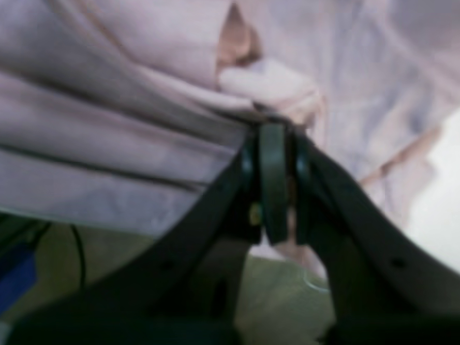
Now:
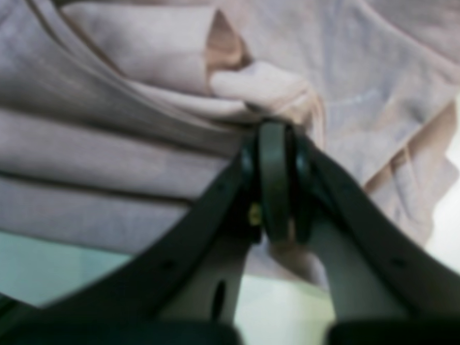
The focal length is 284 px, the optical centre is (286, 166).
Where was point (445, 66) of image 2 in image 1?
moved
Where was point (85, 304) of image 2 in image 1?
on the gripper
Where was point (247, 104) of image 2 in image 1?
moved
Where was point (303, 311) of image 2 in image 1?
hidden
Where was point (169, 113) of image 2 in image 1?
moved
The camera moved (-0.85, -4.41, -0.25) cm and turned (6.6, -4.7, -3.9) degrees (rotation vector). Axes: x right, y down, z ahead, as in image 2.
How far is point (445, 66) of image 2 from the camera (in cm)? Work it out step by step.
Same point in image 1: it moved, so can't triangulate
Depth by eye ≈ 10.4 cm
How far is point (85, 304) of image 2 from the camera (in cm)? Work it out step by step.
Same point in image 1: it moves with the camera, so can't triangulate
Depth by eye ≈ 4.7 cm
